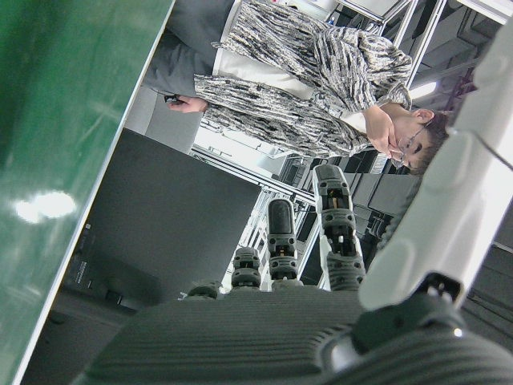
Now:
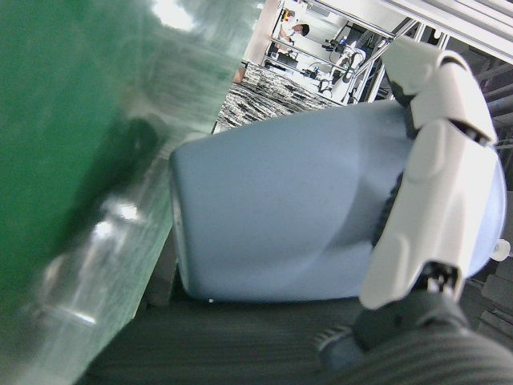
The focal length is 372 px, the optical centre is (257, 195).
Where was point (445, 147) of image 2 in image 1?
moved
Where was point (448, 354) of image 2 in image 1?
on the gripper
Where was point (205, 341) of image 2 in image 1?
on the gripper
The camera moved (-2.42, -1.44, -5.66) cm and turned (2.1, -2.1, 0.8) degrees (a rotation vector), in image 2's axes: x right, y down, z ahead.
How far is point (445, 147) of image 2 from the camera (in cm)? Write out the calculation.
In image 1: it moved, so can't triangulate
Depth ≈ 10.7 cm
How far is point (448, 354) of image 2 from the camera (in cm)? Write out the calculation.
In image 1: it moves with the camera, so can't triangulate
Depth ≈ 8.5 cm
